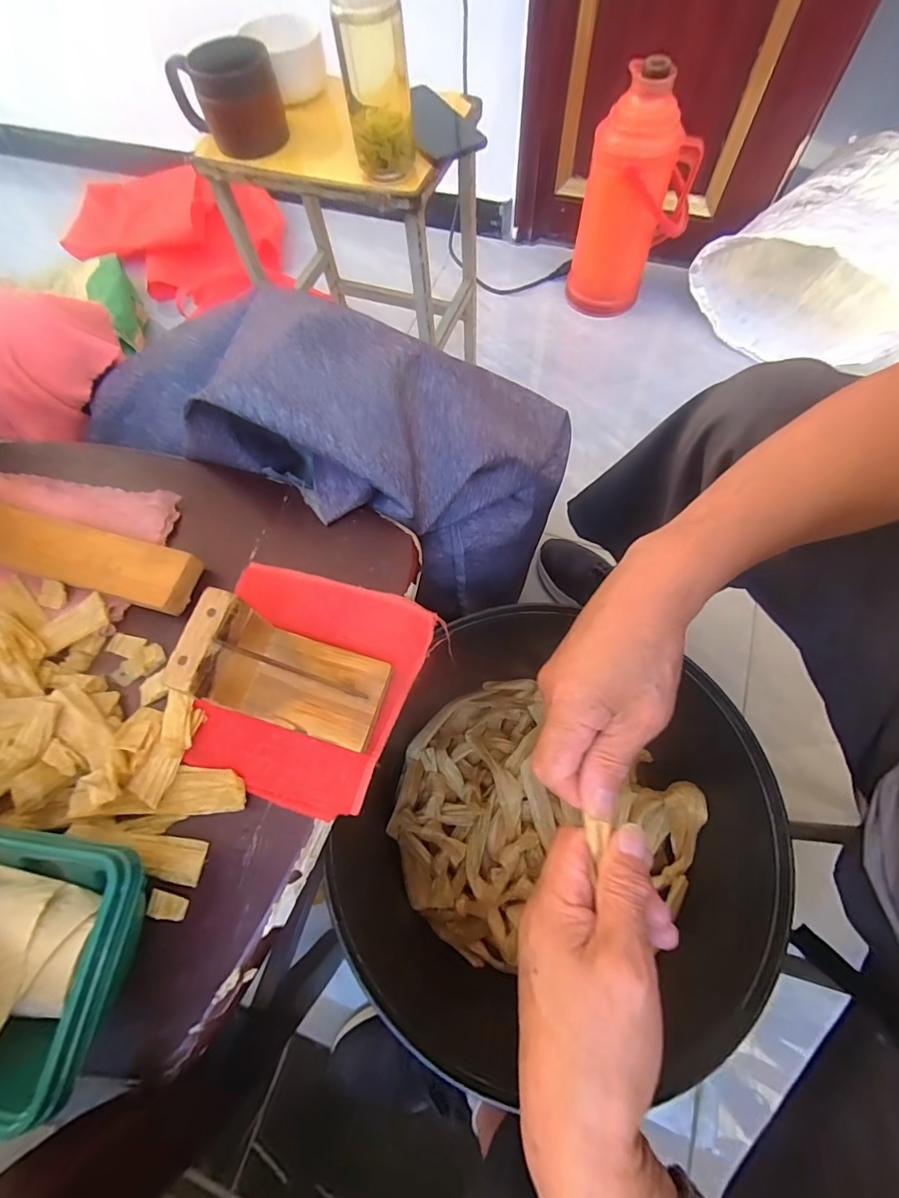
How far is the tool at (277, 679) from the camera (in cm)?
29.7
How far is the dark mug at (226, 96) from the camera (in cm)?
57.8
